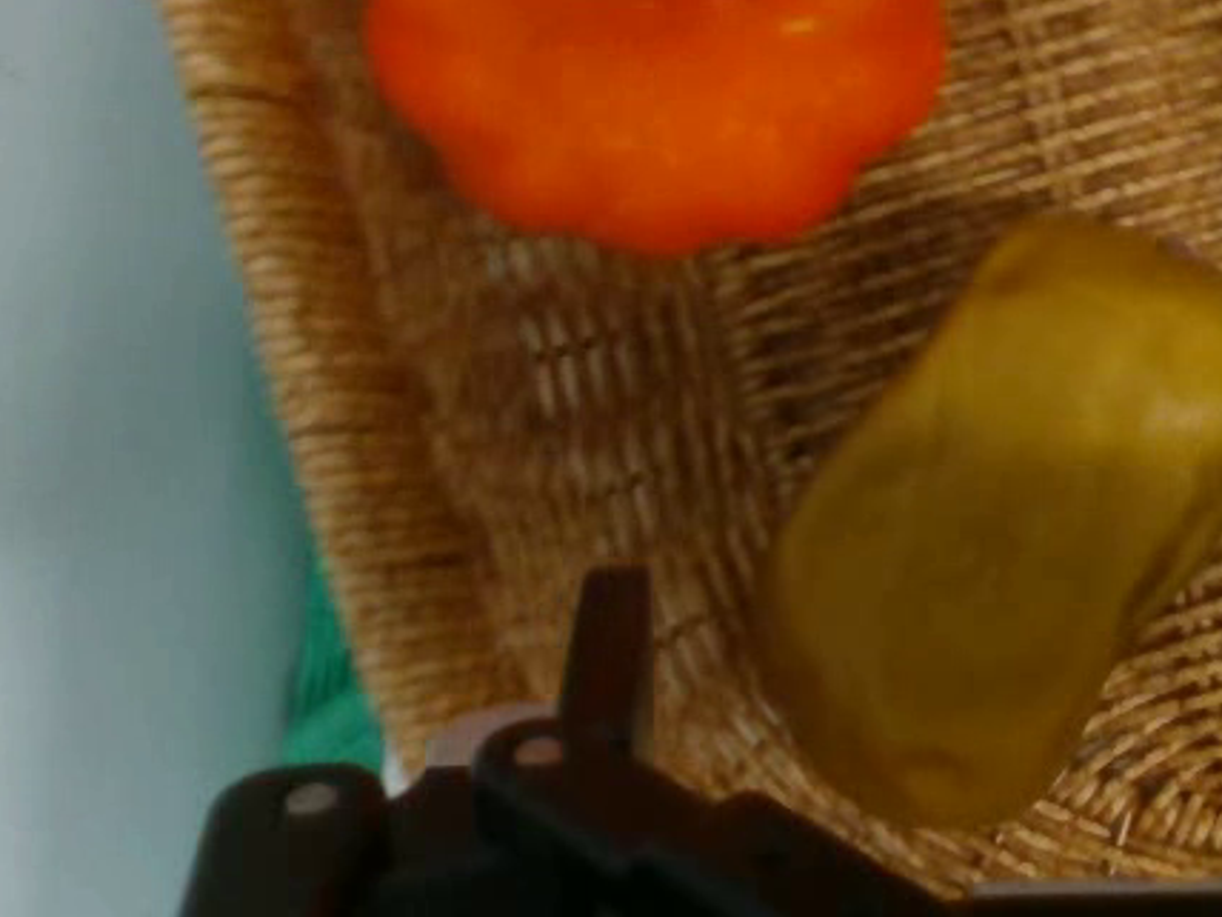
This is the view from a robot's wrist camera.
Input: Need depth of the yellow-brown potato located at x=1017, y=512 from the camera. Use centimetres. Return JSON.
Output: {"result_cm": 23.4}
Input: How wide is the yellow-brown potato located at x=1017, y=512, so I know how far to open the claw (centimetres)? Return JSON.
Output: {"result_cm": 4.7}
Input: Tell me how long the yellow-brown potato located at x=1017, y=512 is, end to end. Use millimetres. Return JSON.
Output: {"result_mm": 90}
